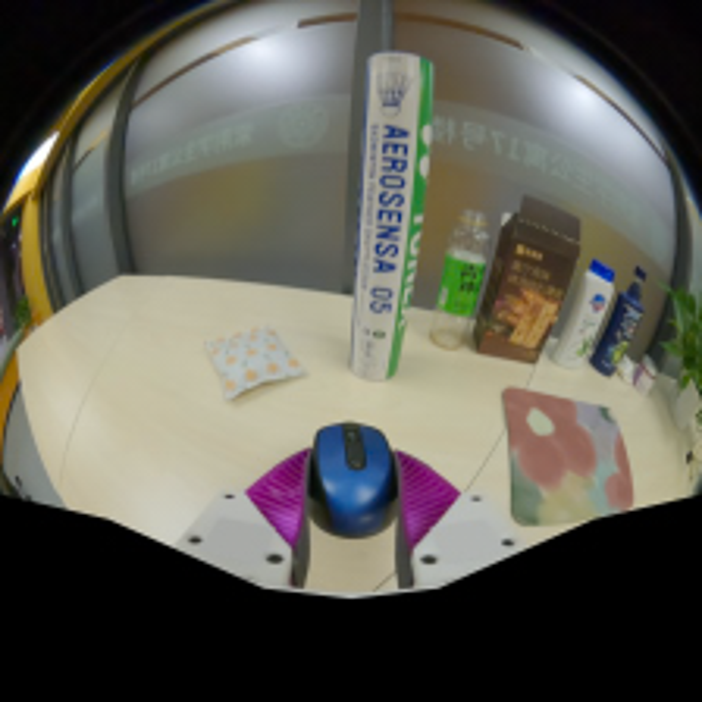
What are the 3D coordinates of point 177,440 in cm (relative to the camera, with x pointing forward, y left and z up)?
(25.2, 19.7, -10.2)

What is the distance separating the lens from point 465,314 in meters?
0.37

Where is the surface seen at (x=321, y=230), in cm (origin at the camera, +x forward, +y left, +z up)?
(58.4, 6.9, 27.4)

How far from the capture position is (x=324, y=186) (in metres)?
0.52

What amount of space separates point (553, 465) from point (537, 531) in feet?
0.30

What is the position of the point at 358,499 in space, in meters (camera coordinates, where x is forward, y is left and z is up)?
(0.112, -0.003, -0.069)

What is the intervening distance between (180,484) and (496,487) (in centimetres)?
32.2

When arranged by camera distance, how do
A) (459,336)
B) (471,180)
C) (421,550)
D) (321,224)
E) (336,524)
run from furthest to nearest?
(321,224) → (471,180) → (459,336) → (336,524) → (421,550)

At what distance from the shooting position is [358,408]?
1.021 ft

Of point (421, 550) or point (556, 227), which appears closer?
point (421, 550)

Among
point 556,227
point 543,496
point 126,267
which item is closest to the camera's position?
point 543,496

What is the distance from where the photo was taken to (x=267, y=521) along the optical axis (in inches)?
3.17

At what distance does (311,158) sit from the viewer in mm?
482

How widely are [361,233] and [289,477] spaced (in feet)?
0.74

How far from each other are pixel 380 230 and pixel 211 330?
1.095 ft

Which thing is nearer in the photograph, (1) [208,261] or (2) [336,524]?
(2) [336,524]

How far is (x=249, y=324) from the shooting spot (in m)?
0.45

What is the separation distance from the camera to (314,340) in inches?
16.35

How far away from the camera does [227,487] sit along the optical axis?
220 mm

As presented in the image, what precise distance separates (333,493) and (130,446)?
11.26 inches

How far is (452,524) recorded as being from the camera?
7.8 cm

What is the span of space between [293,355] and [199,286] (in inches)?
14.71

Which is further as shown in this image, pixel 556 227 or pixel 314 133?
pixel 314 133
